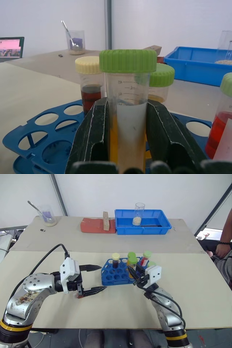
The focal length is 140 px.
Depth of the blue rack near (43, 145) from the viewer, in m? No need to be exact. Digits only. -> 0.14
What's the distance between pixel (86, 65) and the blue rack near (43, 145), in m? No need to be exact. Digits only. -> 0.09
Which sits closer to the camera, the yellow-orange tube near (127, 119) or pixel (165, 75), in this frame? -> yellow-orange tube near (127, 119)
How far is pixel (145, 60) from where the picture was taken, in m? No need to be exact. Digits only. -> 0.07
Find the depth of pixel (223, 111). Answer in m. No need to be exact. Digits only. -> 0.12
farther from camera: pixel (134, 96) than pixel (86, 65)? -> Nope
Estimate the distance from the camera to pixel (159, 94). Answer in m. No need to be exact. Digits only. -> 0.13
Report the point-to-point distance between pixel (134, 96) and pixel (165, 75). Answer in m. No need to be exact. Digits only. -> 0.06
